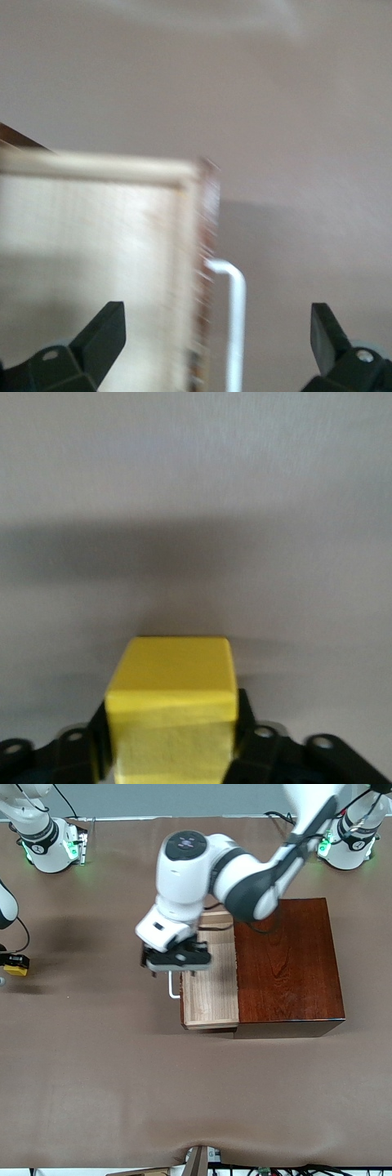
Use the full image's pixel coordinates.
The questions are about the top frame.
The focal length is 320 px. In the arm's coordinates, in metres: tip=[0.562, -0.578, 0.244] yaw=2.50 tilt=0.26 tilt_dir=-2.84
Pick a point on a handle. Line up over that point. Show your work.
Handle: at (233, 319)
Going straight down, the gripper lands at: (209, 295)
Error right in the image ≈ 0.042 m
Error up in the image ≈ -0.063 m
Image right, in the arm's axes = (cos(yaw), sin(yaw)) = (cos(2.50), sin(2.50)) = (-0.801, 0.598)
Image up, in the arm's axes = (-sin(yaw), cos(yaw)) = (-0.598, -0.801)
Move = error right × image right + error up × image up = 0.042 × (-0.801, 0.598) + (-0.063) × (-0.598, -0.801) = (0.004, 0.076) m
Target = tip + move = (0.562, -0.578) + (0.004, 0.076) = (0.566, -0.502) m
Length of the move = √(0.004² + 0.076²) = 0.076 m
Lined up to begin with (within 0.02 m)? 0.076 ≥ 0.02, so no
